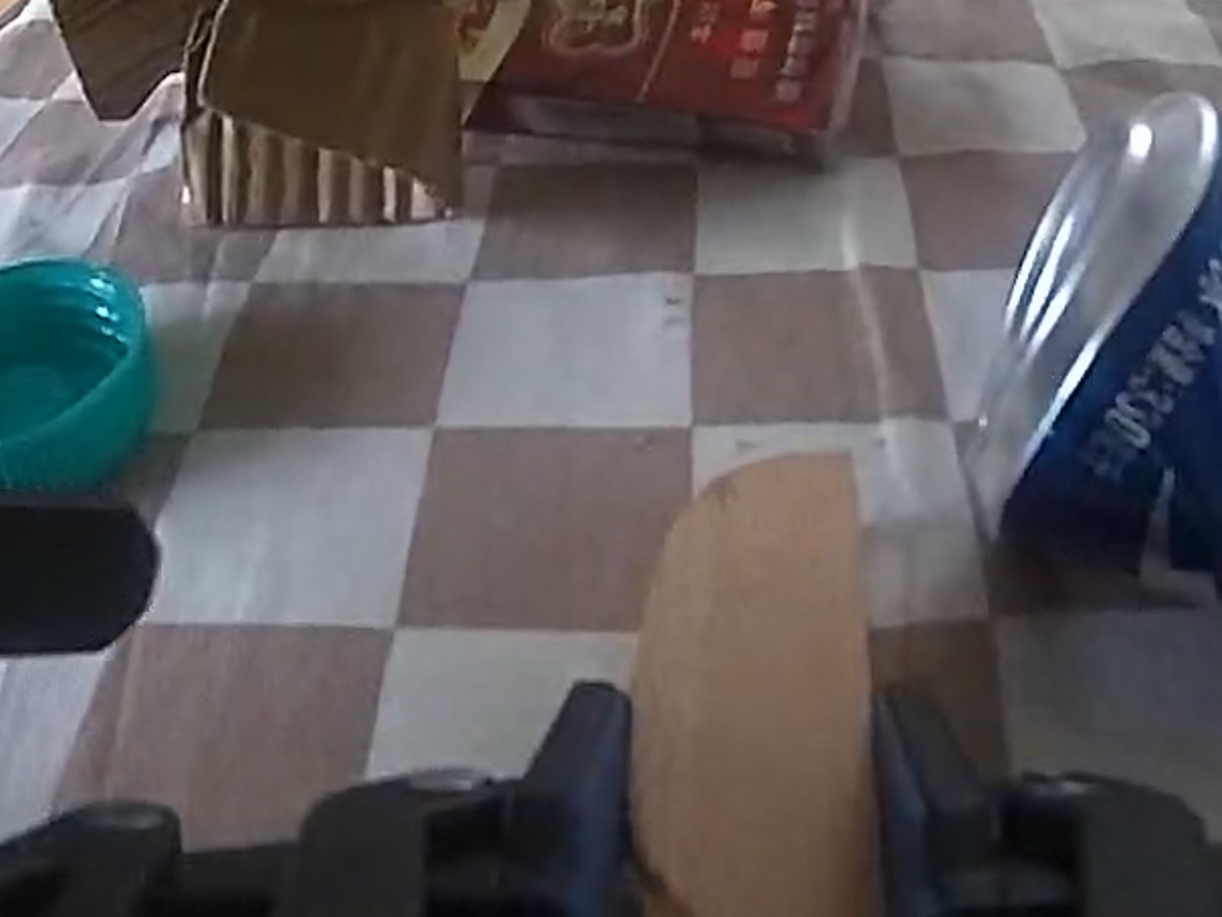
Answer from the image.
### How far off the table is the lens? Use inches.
5.5 inches

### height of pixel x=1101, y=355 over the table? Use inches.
1.7 inches

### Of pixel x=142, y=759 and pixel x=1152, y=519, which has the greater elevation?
Pixel x=1152, y=519

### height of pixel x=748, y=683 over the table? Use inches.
1.1 inches

